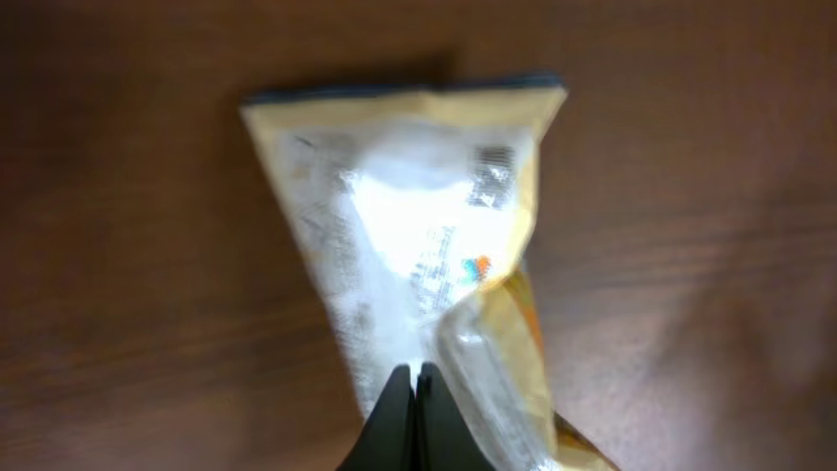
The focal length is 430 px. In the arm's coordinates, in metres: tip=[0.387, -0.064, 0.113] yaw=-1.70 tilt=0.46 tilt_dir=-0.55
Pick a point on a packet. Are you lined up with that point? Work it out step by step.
Packet: pixel (399, 164)
Spot straight below the gripper: (380, 316)
Error right in the picture ≈ 0.006 m
Error up in the picture ≈ 0.058 m
Picture right, in the arm's axes = (cos(yaw), sin(yaw)) = (cos(-1.70), sin(-1.70)) = (-0.129, -0.992)
Picture up, in the arm's axes = (-sin(yaw), cos(yaw)) = (0.992, -0.129)
Move = error right × picture right + error up × picture up = 0.006 × (-0.129, -0.992) + 0.058 × (0.992, -0.129) = (0.057, -0.013) m
Target = tip + move = (0.387, -0.064) + (0.057, -0.013) = (0.444, -0.077) m
Length of the move = √(0.057² + (-0.013)²) = 0.058 m
Lined up (within 0.02 m)? 0.058 ≥ 0.02, so no
